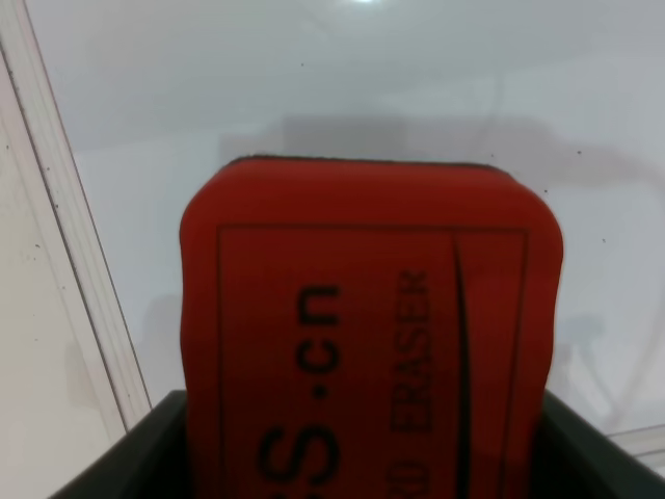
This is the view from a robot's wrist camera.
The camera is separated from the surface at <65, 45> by 18.8 centimeters.
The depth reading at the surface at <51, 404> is 22.4 centimeters.
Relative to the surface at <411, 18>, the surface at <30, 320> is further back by 2.9 centimeters.
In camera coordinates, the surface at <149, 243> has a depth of 20.7 centimeters.
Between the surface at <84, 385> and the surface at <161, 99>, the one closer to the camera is the surface at <161, 99>.
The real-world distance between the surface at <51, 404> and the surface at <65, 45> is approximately 12.2 centimeters.
